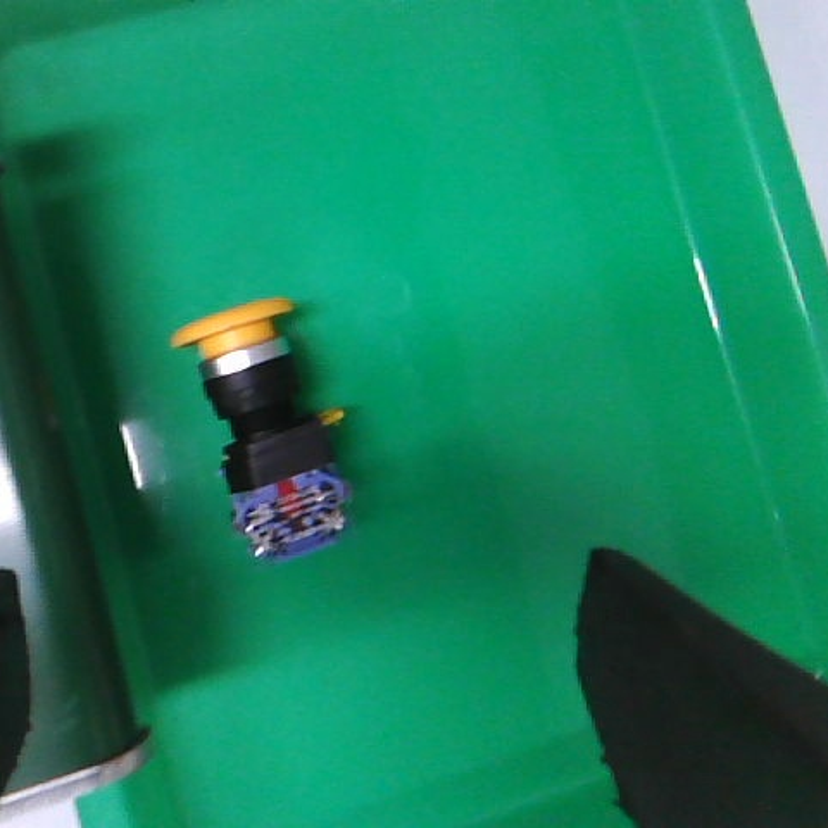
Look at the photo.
Test item: indicate whether the green tray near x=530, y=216 is located left or right of the gripper. For the green tray, it's right.
How far ahead, along the approach direction, is the green tray from the gripper fingers? The green tray: 0.208 m.
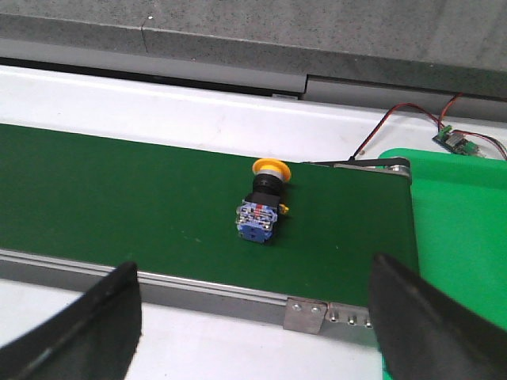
Test item: indicate whether the green tray near x=85, y=198 is located left or right of the gripper. For the green tray near x=85, y=198, it's left.
How far ahead, along the approach direction, is the green tray near x=85, y=198 from the gripper fingers? The green tray near x=85, y=198: 0.247 m.
